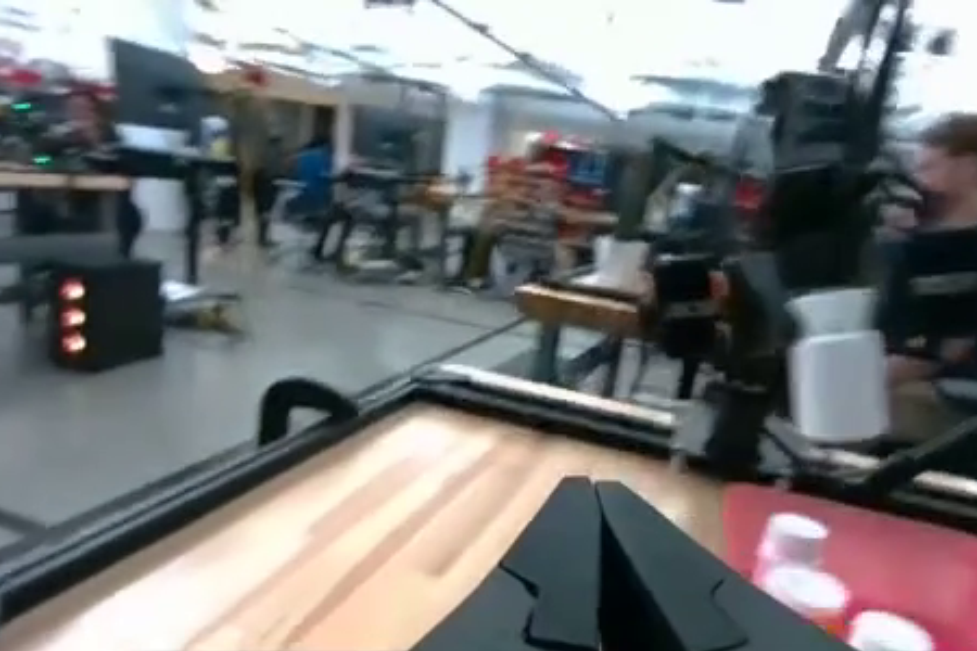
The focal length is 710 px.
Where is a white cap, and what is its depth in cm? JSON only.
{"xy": [886, 636], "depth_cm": 35.6}
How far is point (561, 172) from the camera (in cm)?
517.1
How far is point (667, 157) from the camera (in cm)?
301.2
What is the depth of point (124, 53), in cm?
383.3
